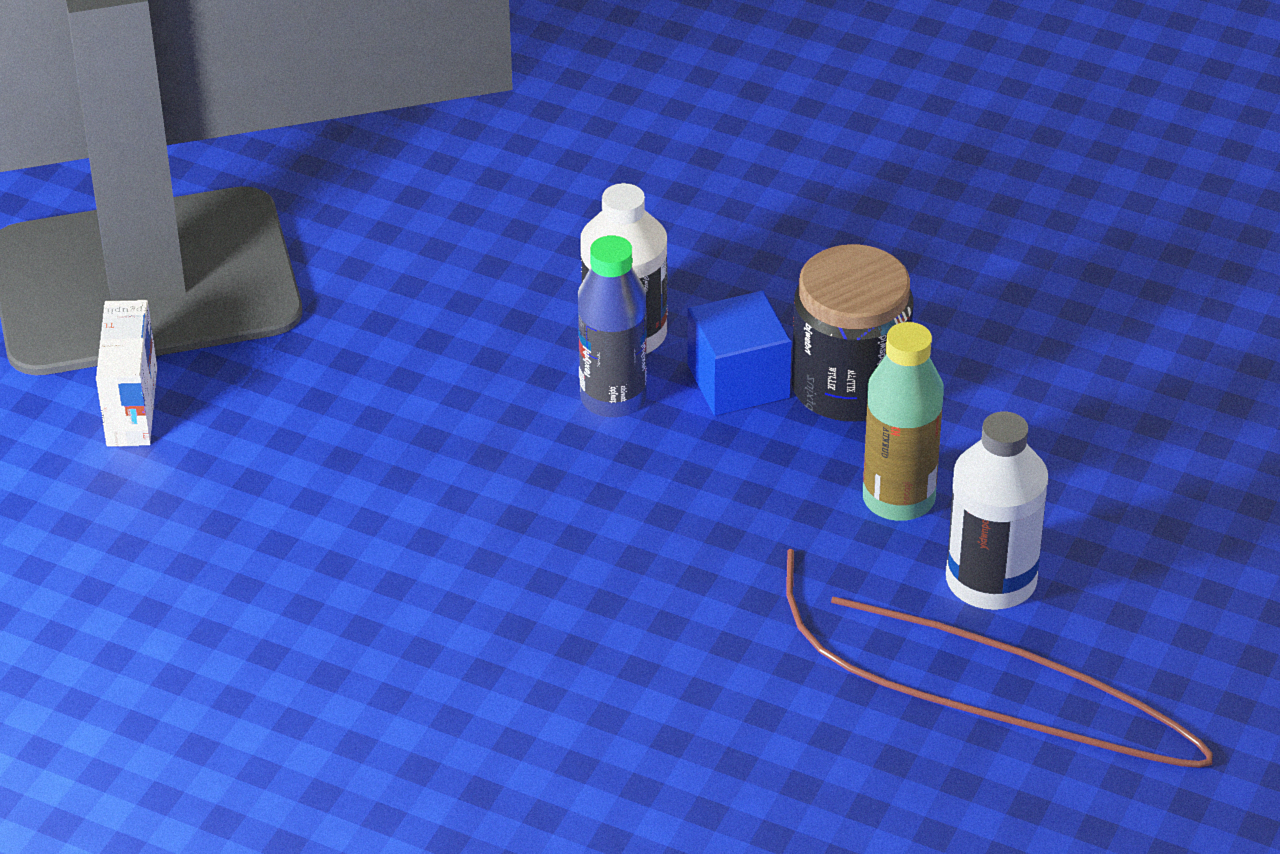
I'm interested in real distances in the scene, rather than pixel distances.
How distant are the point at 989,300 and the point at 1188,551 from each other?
28.8 cm

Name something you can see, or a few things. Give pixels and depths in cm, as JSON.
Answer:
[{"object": "block", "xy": [739, 352], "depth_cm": 246.1}, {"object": "bottle", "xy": [903, 427], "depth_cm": 235.7}]

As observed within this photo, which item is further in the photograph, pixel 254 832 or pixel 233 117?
pixel 233 117

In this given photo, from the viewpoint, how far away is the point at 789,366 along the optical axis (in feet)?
8.159

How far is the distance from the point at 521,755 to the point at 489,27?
1.862 feet

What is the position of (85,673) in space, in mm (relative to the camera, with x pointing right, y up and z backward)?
(-372, -165, -2319)

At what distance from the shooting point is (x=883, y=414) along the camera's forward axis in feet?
7.729

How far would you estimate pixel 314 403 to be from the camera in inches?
98.78

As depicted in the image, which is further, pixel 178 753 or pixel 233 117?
pixel 233 117

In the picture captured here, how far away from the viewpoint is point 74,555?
2.399 m

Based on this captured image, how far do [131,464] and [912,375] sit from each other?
1.853ft

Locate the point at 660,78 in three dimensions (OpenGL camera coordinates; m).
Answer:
(0.017, 0.281, -2.783)

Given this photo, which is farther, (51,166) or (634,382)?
(51,166)

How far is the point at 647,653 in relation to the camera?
2.329 m

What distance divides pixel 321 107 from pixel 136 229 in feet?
0.532

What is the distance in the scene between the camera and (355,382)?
8.284ft

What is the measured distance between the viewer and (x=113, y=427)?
8.085 feet

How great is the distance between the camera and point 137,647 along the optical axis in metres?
2.336
